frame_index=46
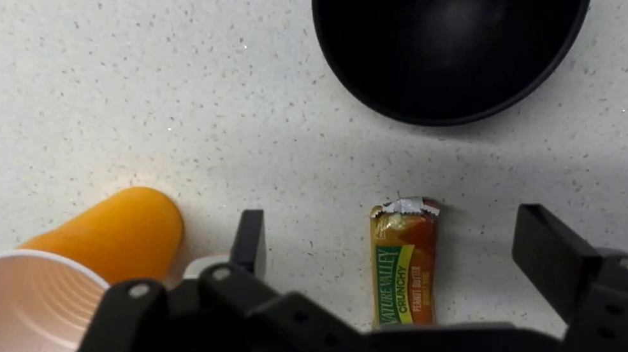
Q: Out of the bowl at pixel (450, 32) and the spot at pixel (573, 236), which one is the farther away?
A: the bowl at pixel (450, 32)
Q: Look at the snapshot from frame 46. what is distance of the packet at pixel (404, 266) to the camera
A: 301 mm
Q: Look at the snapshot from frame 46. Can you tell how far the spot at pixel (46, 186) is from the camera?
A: 325 mm
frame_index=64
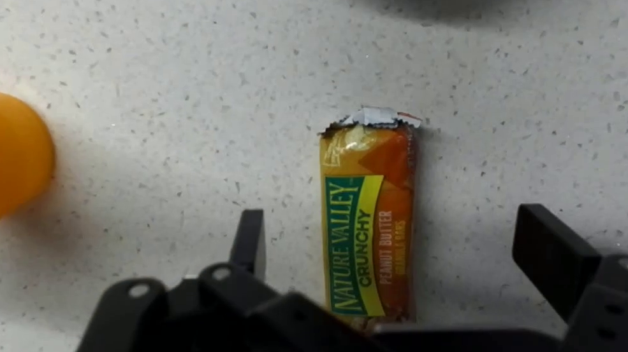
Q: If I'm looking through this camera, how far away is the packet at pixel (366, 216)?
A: 200 mm
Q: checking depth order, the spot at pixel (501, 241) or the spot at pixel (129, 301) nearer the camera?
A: the spot at pixel (129, 301)
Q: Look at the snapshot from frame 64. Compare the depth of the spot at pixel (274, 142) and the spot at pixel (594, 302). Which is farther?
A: the spot at pixel (274, 142)
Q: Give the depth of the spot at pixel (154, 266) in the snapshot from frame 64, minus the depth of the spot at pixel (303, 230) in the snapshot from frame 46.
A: -86 mm
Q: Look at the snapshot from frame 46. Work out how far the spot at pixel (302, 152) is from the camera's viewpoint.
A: 305 mm
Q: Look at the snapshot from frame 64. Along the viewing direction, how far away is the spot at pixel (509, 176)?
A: 218 mm
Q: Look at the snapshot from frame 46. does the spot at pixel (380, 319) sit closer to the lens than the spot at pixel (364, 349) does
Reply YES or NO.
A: NO
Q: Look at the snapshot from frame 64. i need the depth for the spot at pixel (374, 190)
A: 197 mm
